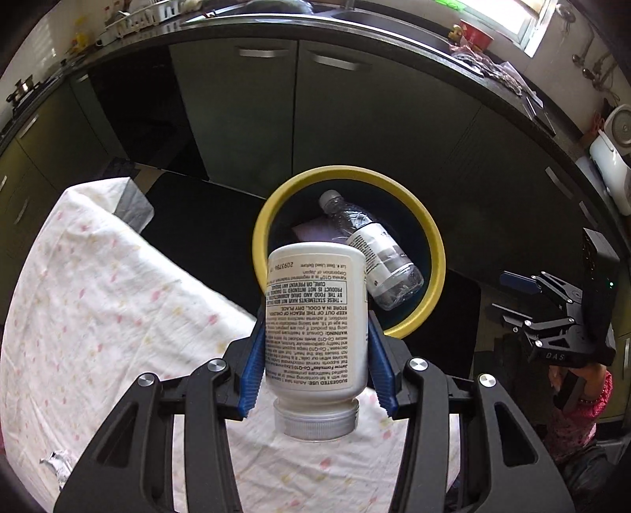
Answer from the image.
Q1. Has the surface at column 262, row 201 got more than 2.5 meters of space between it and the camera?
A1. no

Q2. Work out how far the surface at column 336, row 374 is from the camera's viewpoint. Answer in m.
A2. 0.086 meters

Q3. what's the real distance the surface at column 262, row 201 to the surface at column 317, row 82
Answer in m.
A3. 0.639 meters

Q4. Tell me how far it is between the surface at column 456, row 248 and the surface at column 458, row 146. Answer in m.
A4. 0.457 meters

